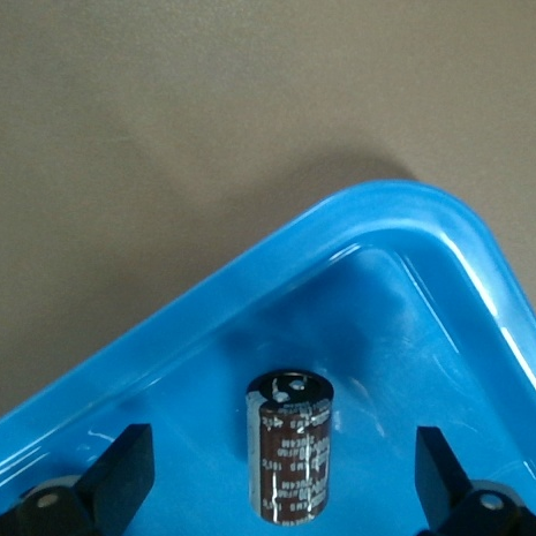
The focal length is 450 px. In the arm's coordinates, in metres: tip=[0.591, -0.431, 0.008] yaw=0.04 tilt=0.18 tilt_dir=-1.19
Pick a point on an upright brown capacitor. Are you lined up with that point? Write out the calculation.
Upright brown capacitor: pixel (291, 444)
Going straight down, the gripper lands at: (284, 450)
Offset right in the picture: about 0.003 m
Offset up in the picture: about 0.015 m
Picture right, in the arm's axes = (cos(yaw), sin(yaw)) = (cos(0.04), sin(0.04)) = (0.999, 0.040)
Picture up, in the arm's axes = (-sin(yaw), cos(yaw)) = (-0.040, 0.999)
Move = offset right * picture right + offset up * picture up = 0.003 * (0.999, 0.040) + 0.015 * (-0.040, 0.999) = (0.002, 0.015) m
New position = tip + move = (0.591, -0.431) + (0.002, 0.015) = (0.593, -0.416) m
Distance to move = sqrt(0.002^2 + 0.015^2) = 0.015 m
Lined up (within 0.02 m)? 0.015 < 0.02, so yes
